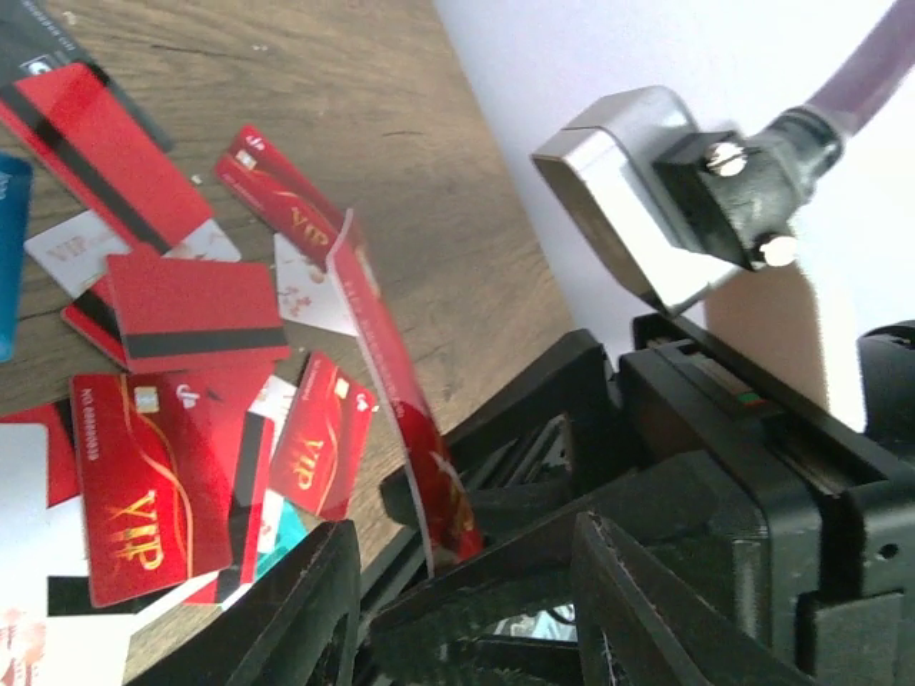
In the tool frame, the up-or-down offset from the tool line to the overhanging red VIP card at (65, 113) is 2.5 inches up.
To bring the tool in line with the overhanging red VIP card at (65, 113), nudge it left.
Looking down the gripper's axis, the fingertips are behind the overhanging red VIP card at (65, 113) by 7.5 inches.
